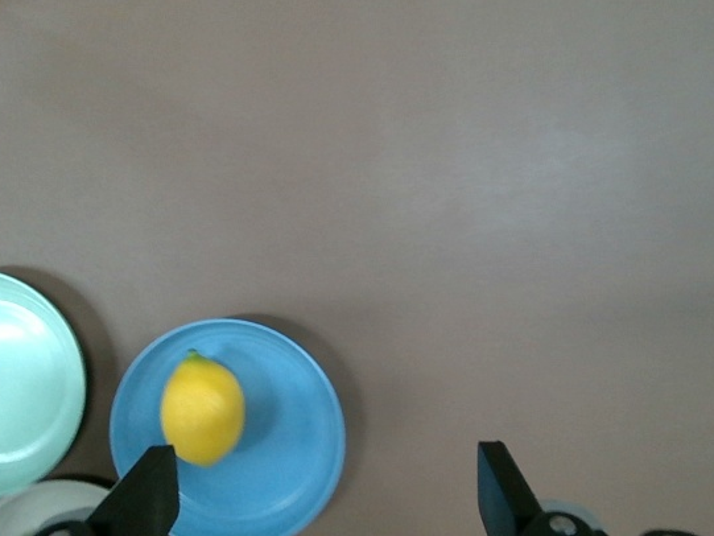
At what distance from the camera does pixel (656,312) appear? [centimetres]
42.8 centimetres.

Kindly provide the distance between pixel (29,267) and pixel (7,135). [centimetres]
approx 12.1 centimetres

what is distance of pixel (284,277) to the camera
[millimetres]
Approximately 449 millimetres.

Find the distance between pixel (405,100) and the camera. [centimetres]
Looks like 43.6 centimetres.

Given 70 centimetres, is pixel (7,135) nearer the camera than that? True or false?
True

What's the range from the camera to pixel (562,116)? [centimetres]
Roughly 42.7 centimetres from the viewpoint.

